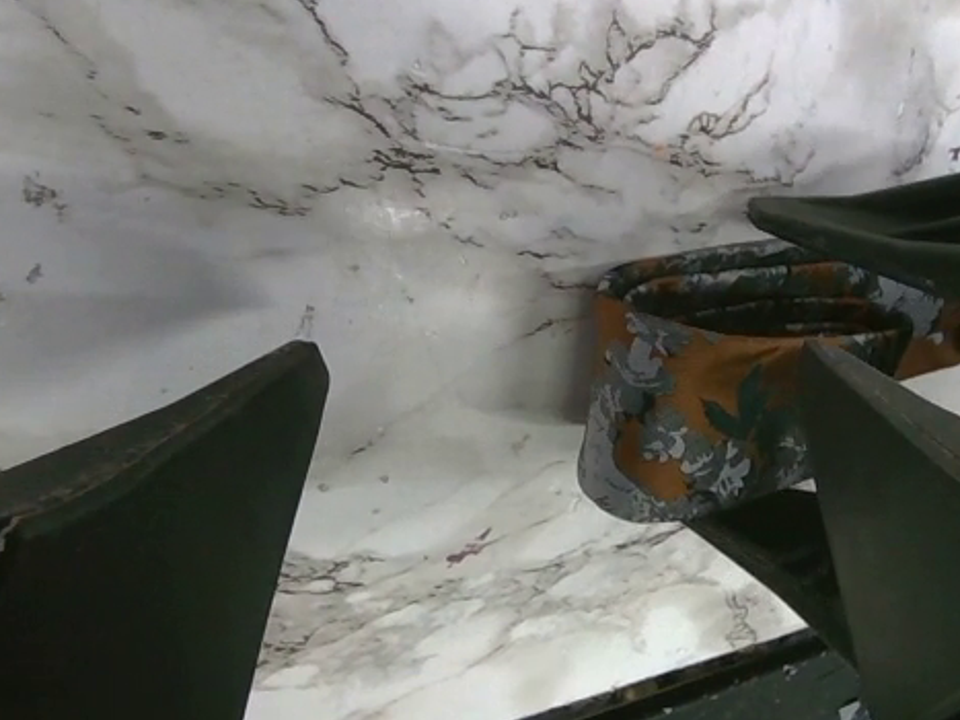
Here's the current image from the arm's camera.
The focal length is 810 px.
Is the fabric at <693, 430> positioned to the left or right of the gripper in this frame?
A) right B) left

A) right

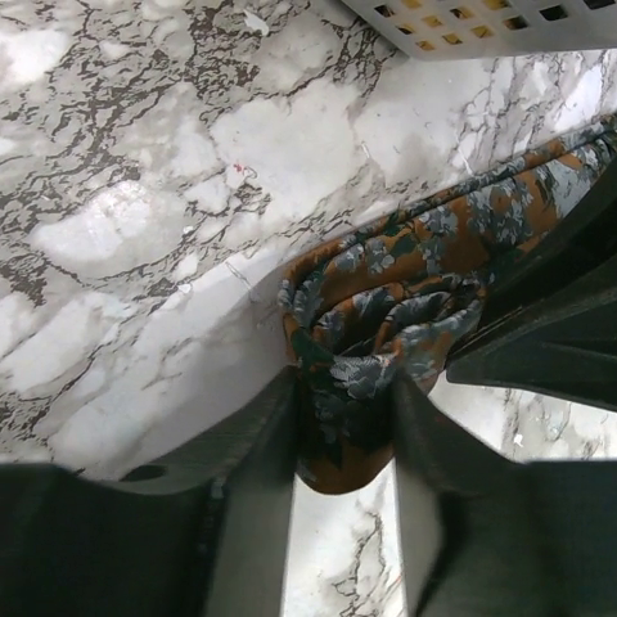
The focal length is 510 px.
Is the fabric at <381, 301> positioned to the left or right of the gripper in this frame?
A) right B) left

A) right

